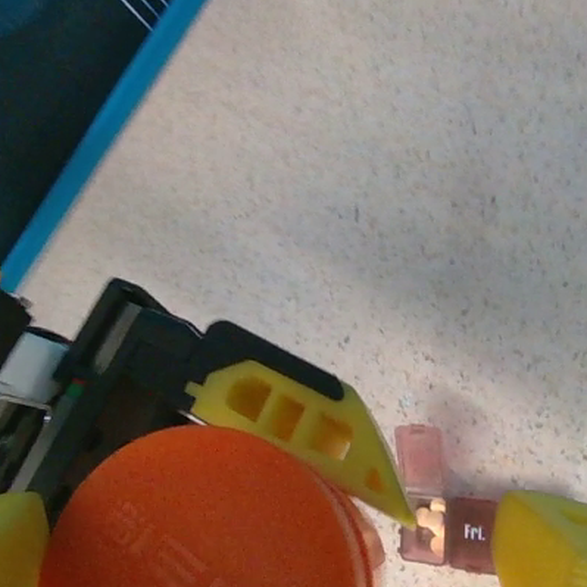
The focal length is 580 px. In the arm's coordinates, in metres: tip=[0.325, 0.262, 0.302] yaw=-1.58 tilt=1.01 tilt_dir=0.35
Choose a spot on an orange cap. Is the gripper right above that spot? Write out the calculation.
Orange cap: pixel (203, 543)
Spot straight below the gripper: (271, 521)
Gap right in the picture: about -0.003 m
Gap up in the picture: about -0.004 m
Picture right, in the arm's axes = (cos(yaw), sin(yaw)) = (cos(-1.58), sin(-1.58)) = (-0.009, -1.000)
Picture up, in the arm's axes = (-sin(yaw), cos(yaw)) = (1.000, -0.009)
Move = gap right * picture right + gap up * picture up = -0.003 * (-0.009, -1.000) + (-0.004) * (1.000, -0.009) = (-0.004, 0.003) m
Goal = tip + move = (0.325, 0.262) + (-0.004, 0.003) = (0.321, 0.265) m
Distance to move = sqrt((-0.004)^2 + 0.003^2) = 0.005 m
Lined up (within 0.02 m)? 0.005 < 0.02, so yes
